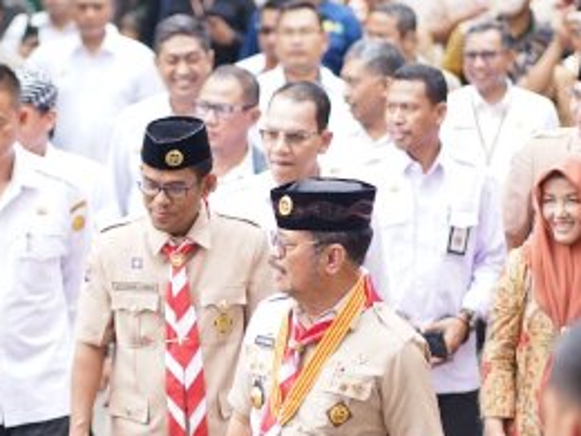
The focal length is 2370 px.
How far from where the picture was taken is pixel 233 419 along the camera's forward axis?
279 inches

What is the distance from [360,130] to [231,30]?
481 centimetres

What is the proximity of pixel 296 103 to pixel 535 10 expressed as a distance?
25.9ft

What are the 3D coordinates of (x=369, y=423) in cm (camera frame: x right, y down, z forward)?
(23, 60, 686)

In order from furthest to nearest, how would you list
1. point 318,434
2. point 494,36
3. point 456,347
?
1. point 494,36
2. point 456,347
3. point 318,434

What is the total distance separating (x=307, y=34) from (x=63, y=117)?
6.47 ft

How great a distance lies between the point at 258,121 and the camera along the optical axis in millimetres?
9688

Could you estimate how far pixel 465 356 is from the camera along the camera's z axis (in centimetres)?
895

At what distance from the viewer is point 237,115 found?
9264 mm

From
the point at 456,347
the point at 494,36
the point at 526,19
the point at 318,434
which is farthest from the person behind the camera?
the point at 526,19

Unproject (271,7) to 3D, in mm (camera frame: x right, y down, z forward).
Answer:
(-102, -1122, 12689)

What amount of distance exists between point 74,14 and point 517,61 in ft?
8.61

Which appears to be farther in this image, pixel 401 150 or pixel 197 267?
pixel 401 150

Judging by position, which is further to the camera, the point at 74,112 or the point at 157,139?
the point at 74,112

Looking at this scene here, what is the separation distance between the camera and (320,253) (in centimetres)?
693

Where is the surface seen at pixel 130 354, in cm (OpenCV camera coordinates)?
(-53, 45, 779)

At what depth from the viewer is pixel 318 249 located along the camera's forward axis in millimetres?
6929

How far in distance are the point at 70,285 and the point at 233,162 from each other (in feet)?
3.15

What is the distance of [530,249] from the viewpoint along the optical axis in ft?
25.5

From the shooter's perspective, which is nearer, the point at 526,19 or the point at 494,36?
the point at 494,36

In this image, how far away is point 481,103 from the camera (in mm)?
10877

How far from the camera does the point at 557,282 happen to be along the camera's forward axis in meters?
7.66

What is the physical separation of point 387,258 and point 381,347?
217cm
